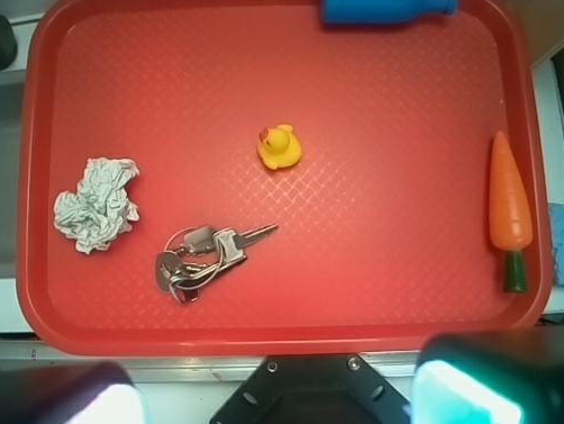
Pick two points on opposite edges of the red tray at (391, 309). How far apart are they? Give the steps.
Physical size ≈ 41.3 cm
Edges: (21, 169), (543, 169)
Size in the image = 543 - 21 = 522 px
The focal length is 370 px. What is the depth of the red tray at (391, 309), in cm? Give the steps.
Distance from the camera = focal length × physical size / size in the image = 370 × 41.3 / 522 = 29.3 cm
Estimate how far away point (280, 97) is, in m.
0.296
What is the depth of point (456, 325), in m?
0.287
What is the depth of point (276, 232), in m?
0.289
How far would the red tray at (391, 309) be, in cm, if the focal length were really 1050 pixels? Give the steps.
Distance from the camera = focal length × physical size / size in the image = 1050 × 41.3 / 522 = 83.1 cm
